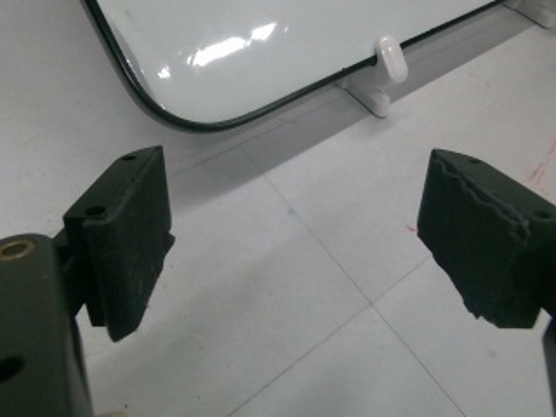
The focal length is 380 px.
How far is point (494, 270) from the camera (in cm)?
7.9
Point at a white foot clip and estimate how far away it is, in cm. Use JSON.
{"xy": [365, 84], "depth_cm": 19.0}
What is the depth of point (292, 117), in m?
0.19
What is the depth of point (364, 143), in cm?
18.9
